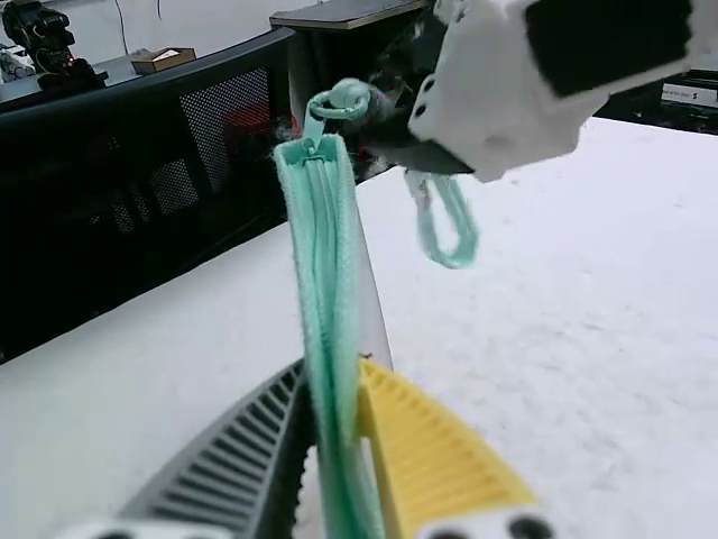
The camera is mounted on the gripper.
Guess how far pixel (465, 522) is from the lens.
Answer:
Estimated at 7.6 centimeters.
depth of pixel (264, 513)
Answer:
Somewhere near 8.4 centimeters.
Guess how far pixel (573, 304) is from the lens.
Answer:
It's roughly 40.4 centimeters from the lens.
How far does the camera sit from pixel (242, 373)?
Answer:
The depth is 41.4 centimeters.
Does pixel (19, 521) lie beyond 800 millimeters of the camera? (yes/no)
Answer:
No
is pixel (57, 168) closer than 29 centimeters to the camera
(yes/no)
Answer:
No
